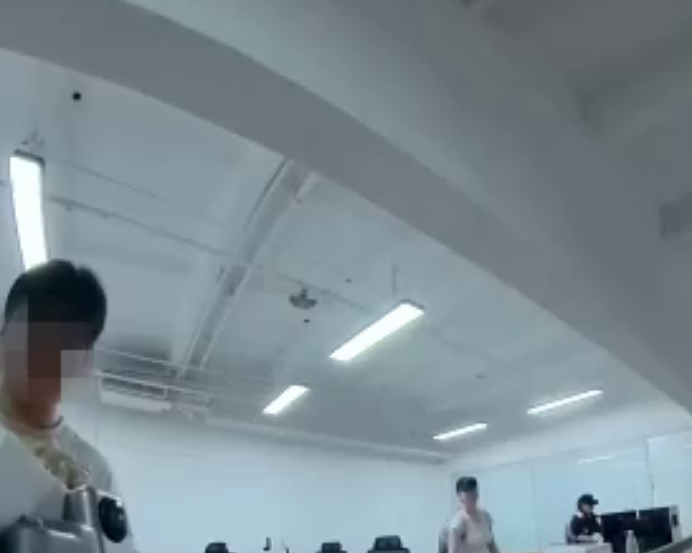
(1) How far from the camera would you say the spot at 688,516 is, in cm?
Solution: ~273.2 cm
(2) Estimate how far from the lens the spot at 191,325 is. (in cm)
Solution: ~455.7 cm
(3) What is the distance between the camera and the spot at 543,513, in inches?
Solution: ~172.0 in
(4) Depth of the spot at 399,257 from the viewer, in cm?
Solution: ~354.8 cm
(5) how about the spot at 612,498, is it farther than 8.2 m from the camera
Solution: no
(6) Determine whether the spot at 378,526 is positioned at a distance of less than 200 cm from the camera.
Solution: no
